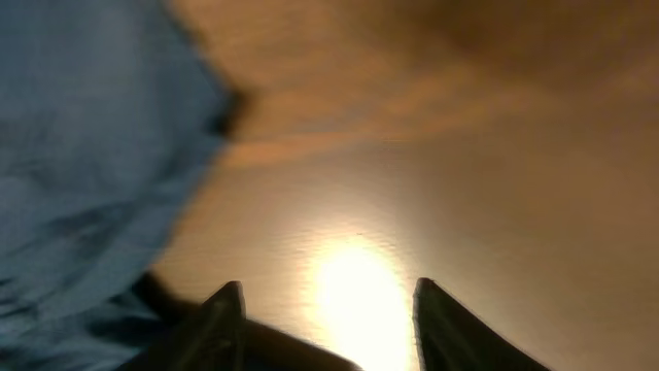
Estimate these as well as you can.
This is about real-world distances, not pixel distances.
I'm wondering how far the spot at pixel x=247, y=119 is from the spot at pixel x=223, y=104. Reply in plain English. Taking depth into account, the spot at pixel x=223, y=104 and the spot at pixel x=247, y=119 are 20 mm apart.
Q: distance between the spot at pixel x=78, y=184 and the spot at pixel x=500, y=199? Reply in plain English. Taking depth into account, the spot at pixel x=78, y=184 and the spot at pixel x=500, y=199 are 320 mm apart.
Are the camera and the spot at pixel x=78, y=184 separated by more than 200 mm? yes
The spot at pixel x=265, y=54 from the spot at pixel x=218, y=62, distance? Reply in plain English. Taking depth into account, the spot at pixel x=265, y=54 and the spot at pixel x=218, y=62 are 34 mm apart.
